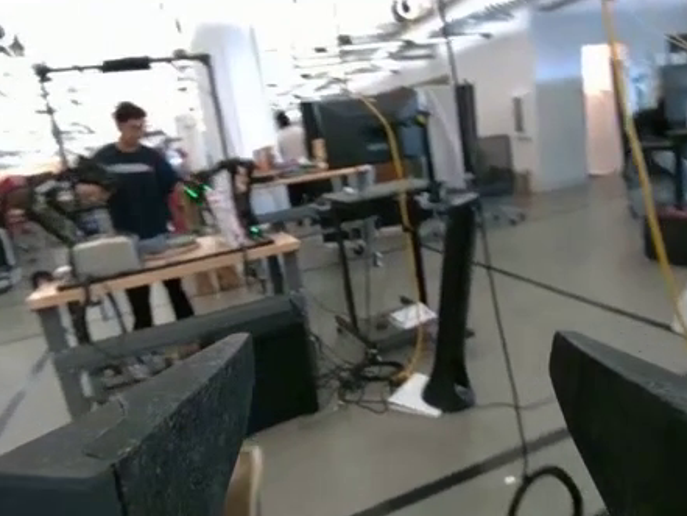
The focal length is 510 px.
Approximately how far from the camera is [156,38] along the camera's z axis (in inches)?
154.35

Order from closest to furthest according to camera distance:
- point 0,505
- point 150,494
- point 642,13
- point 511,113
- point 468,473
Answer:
point 0,505 → point 150,494 → point 468,473 → point 642,13 → point 511,113

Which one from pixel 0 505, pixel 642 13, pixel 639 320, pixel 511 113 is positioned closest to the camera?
pixel 0 505

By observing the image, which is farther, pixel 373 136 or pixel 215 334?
pixel 373 136

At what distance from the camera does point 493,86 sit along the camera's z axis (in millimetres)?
5700

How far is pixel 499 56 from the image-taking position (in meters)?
5.628

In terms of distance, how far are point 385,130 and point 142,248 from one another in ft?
4.725

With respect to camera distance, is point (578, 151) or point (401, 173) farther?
point (578, 151)

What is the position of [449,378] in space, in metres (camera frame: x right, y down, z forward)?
(0.501, 0.565, 2.346)

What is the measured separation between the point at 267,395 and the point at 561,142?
4842mm

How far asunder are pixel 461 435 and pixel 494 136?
442.6 cm

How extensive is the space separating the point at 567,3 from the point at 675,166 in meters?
2.613

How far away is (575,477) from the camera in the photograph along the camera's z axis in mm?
1831

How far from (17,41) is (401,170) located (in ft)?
10.225

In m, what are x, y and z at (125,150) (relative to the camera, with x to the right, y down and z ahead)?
(-1.076, -0.532, 2.550)

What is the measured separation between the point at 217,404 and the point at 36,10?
471.9 cm

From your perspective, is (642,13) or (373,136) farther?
(642,13)

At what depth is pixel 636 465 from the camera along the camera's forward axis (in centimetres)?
7.7

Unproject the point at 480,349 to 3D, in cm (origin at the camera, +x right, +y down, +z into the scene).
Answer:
(81.6, 54.6, 295.0)

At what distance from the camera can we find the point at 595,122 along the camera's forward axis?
5.617 m

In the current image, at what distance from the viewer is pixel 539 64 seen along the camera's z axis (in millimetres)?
5574

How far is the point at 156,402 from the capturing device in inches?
2.78

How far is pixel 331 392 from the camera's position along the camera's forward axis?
266.5cm
